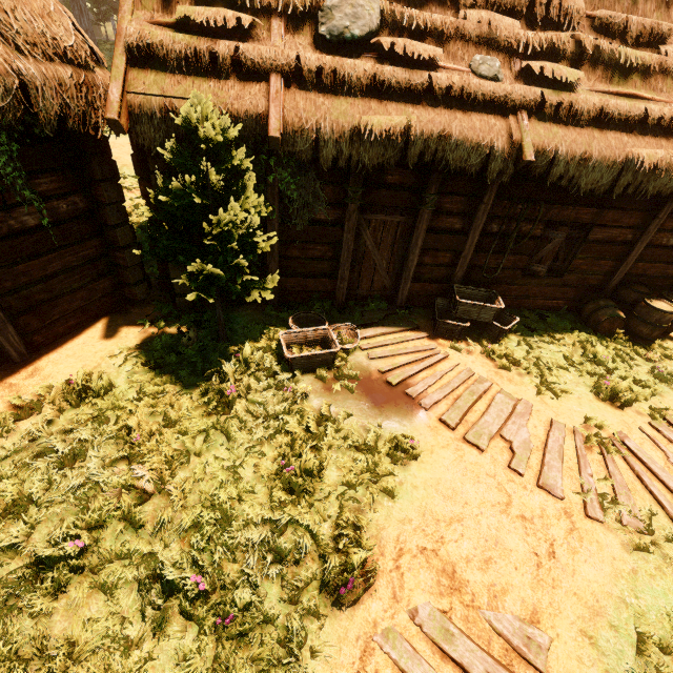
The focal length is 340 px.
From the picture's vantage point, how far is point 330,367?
592 cm

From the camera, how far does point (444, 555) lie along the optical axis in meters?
3.94

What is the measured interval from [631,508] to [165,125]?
8259 mm

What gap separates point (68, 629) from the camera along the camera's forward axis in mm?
3223

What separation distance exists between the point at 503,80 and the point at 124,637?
896cm

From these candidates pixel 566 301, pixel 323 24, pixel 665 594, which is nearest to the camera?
pixel 665 594

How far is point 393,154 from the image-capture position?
5.41 metres

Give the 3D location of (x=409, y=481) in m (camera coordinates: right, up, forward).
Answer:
(0.97, -1.92, 4.46)

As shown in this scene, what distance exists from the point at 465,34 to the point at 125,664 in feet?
30.4

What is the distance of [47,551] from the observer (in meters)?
3.32

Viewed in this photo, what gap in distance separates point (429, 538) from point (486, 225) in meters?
5.74

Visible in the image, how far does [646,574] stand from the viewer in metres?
3.95

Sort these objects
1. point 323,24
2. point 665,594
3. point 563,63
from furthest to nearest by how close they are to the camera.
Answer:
point 563,63
point 323,24
point 665,594

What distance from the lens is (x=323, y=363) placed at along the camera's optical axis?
19.2 feet

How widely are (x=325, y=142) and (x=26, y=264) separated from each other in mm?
4785

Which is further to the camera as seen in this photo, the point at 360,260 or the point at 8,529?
the point at 360,260

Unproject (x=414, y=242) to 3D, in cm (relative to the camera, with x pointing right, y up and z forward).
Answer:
(157, 188, 672)

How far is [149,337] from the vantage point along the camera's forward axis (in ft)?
19.9

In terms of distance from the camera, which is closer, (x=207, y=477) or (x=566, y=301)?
(x=207, y=477)

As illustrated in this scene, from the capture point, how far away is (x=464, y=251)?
6.99m

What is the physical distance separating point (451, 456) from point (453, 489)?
0.49 m

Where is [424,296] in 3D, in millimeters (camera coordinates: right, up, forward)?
(2009, 926, 7699)

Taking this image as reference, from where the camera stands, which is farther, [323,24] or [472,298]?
[472,298]
